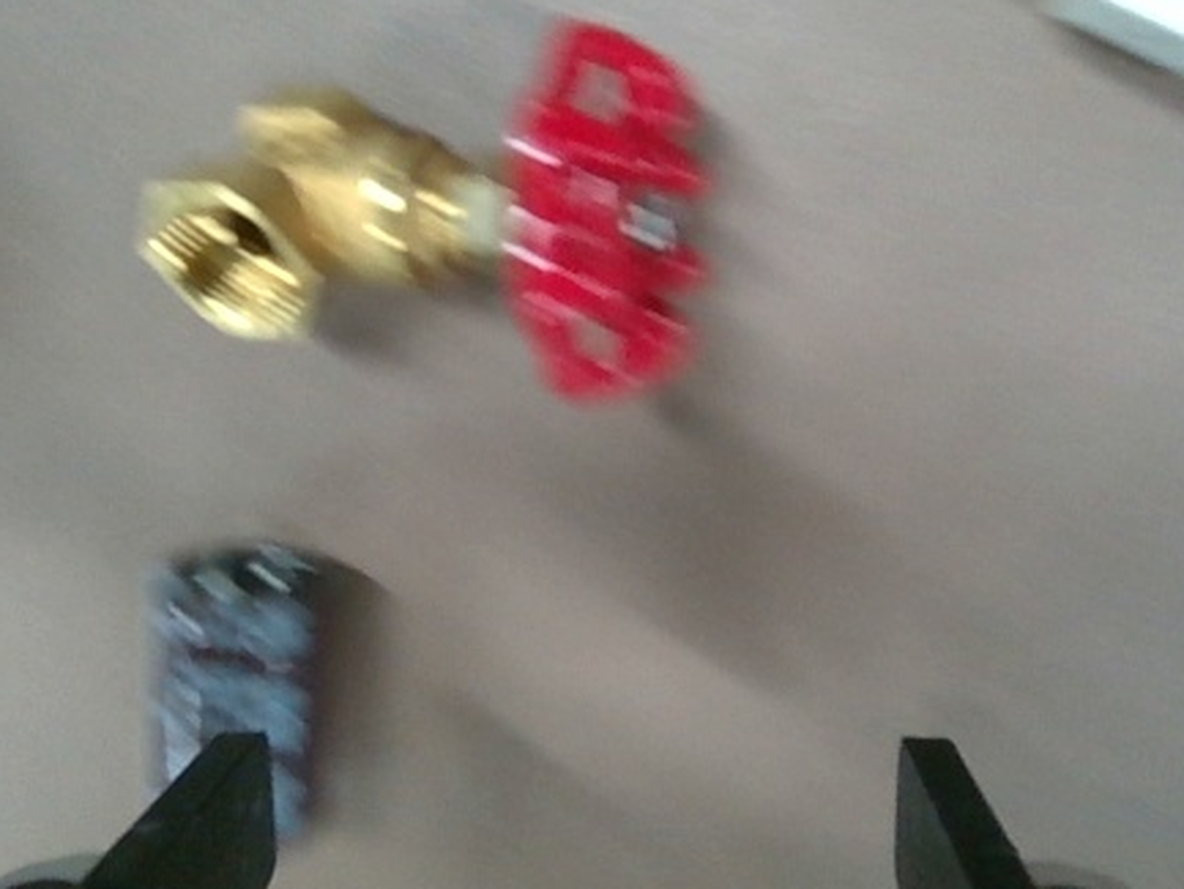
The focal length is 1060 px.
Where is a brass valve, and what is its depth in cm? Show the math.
Position in the image: (334, 192)
Opposite edges: (154, 264), (458, 157)
Apparent size = √((458 - 154)² + (264 - 157)²) = 322 px
Actual size ≈ 4.6 cm
Depth = focal length × actual size / apparent size = 1060 × 4.6 / 322 = 15.1 cm
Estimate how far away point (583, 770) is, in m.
0.193
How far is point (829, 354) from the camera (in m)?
0.172
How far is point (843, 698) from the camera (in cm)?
18.2
